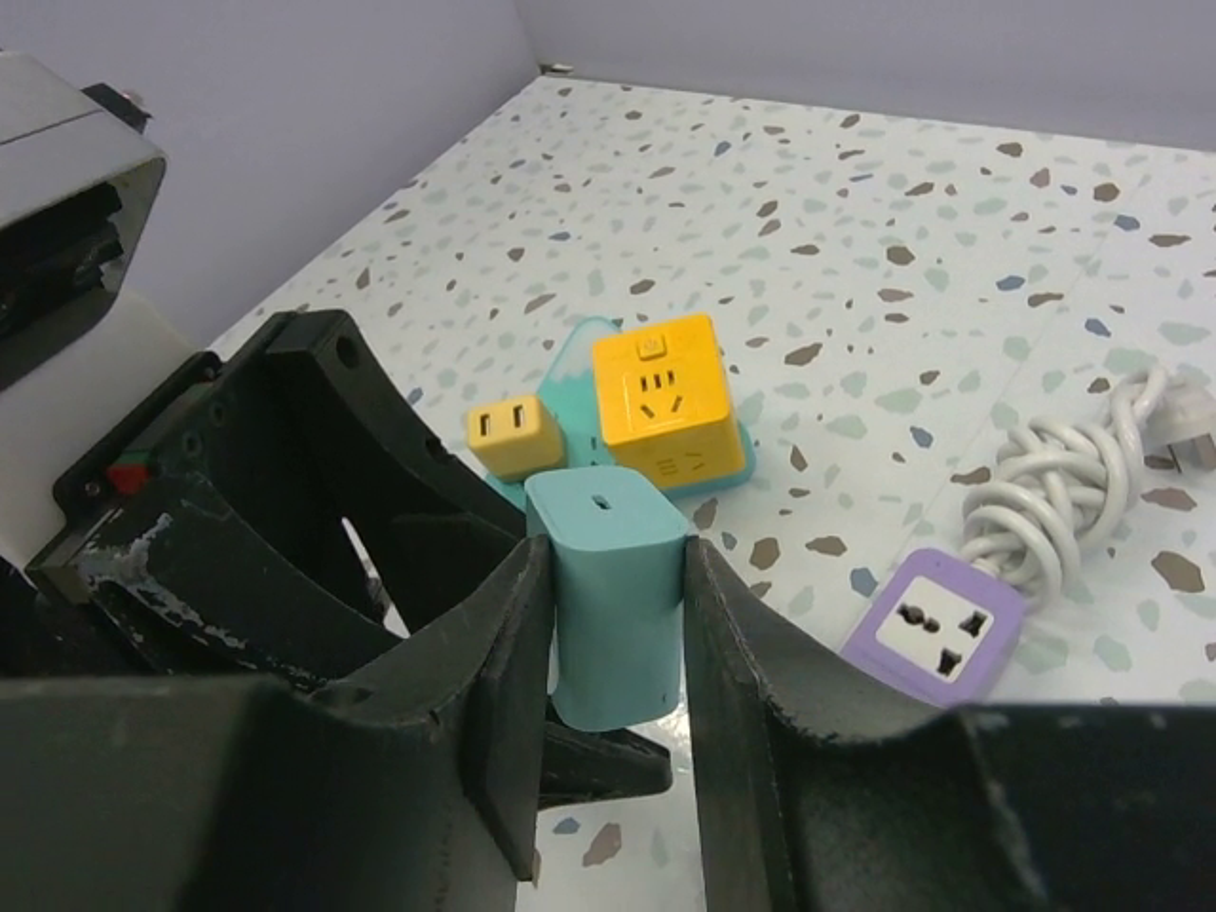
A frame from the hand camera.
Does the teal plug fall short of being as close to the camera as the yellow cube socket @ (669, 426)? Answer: no
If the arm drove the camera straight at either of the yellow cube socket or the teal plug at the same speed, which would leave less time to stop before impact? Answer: the teal plug
